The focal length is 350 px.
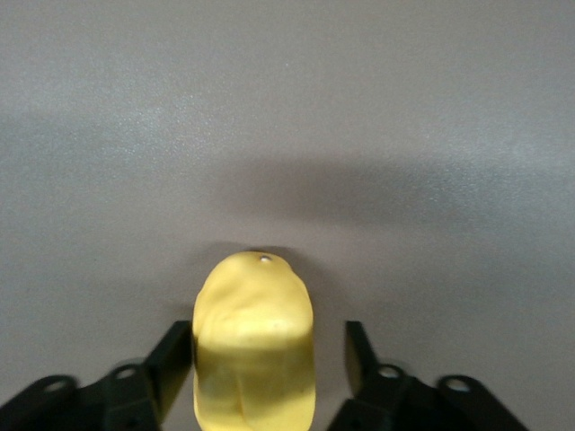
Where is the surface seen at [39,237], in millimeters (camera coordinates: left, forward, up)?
(121, 167, -9)

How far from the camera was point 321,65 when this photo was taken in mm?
154

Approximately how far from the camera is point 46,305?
173 millimetres

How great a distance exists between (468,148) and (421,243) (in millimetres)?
49

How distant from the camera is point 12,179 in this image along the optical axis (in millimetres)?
162

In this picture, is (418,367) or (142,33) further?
(418,367)

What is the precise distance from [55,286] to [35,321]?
2.2 cm

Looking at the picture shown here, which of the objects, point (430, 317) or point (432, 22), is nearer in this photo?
point (432, 22)

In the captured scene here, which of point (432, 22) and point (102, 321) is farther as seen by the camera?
point (102, 321)

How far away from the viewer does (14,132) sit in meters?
0.159

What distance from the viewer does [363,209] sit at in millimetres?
164

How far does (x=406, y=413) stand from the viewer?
0.331 ft

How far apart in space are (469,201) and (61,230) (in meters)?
0.195

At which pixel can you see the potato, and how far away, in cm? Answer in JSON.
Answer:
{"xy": [253, 341], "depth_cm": 12.8}

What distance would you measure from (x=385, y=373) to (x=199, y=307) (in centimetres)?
7.5

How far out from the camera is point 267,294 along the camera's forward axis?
0.133m

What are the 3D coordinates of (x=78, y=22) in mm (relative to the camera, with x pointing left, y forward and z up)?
(93, 151, 86)

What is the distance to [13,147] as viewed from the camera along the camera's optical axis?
0.160 metres
